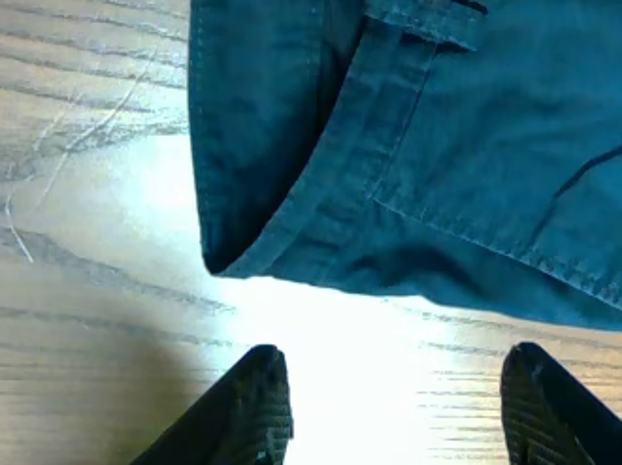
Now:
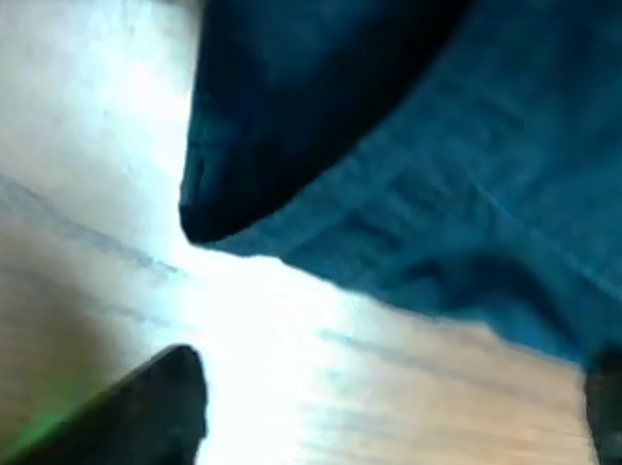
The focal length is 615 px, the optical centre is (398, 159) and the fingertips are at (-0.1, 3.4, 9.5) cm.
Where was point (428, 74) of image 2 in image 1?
[319, 141]
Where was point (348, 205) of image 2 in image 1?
[296, 229]
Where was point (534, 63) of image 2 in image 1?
[386, 119]
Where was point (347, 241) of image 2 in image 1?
[304, 252]
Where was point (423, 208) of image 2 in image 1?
[347, 222]
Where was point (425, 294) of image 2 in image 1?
[367, 279]
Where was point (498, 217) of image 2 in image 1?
[402, 219]
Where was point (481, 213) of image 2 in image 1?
[388, 219]
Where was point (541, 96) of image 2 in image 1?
[397, 138]
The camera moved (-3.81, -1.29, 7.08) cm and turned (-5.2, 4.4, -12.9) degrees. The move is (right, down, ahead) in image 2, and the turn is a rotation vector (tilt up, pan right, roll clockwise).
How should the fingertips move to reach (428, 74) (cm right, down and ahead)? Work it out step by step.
Match in image 1: (319, 141)
Lens distortion: small
Without the rotation = (319, 141) rotated by (5.2, -4.4, 12.9) degrees = (282, 62)
Parallax in x = 282 − 428 = -146 px
Pixels from centre = 282 − 398 = -116 px
Depth = (focal length × move right − pixels from centre × move ahead) ÷ parallax = (615 × (-3.81) − (-116) × 7.08) ÷ (-146) = (-2343.15 − (-821.28)) ÷ (-146) = -1521.87 ÷ (-146) = 10.4 cm
Right of the camera = (x − centre x) × depth ÷ focal length = (428 − 398) × 10.4 ÷ 615 = 0.5 cm
Down from the camera = (y − centre y) × depth ÷ focal length = (74 − 159) × 10.4 ÷ 615 = -1.4 cm
From the fingertips = (right, down, depth) − fingertips = (0.5, -1.4, 10.4) − (-0.1, 3.4, 9.5) = (0.6, -4.8, 0.9) cm
Is that point where the fingertips would close? no
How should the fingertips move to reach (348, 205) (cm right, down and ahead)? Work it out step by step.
Match in image 1: (296, 229)
Lens distortion: small
Without the rotation = (296, 229) rotated by (5.2, -4.4, 12.9) degrees = (241, 144)
Parallax in x = 241 − 348 = -107 px
Pixels from centre = 241 − 398 = -157 px
Depth = (focal length × move right − pixels from centre × move ahead) ÷ parallax = (615 × (-3.81) − (-157) × 7.08) ÷ (-107) = (-2343.15 − (-1111.56)) ÷ (-107) = -1231.59 ÷ (-107) = 11.5 cm
Right of the camera = (x − centre x) × depth ÷ focal length = (348 − 398) × 11.5 ÷ 615 = -0.9 cm
Down from the camera = (y − centre y) × depth ÷ focal length = (205 − 159) × 11.5 ÷ 615 = 0.9 cm
From the fingertips = (right, down, depth) − fingertips = (-0.9, 0.9, 11.5) − (-0.1, 3.4, 9.5) = (-0.8, -2.5, 2.0) cm
Is that point where the fingertips would close? no
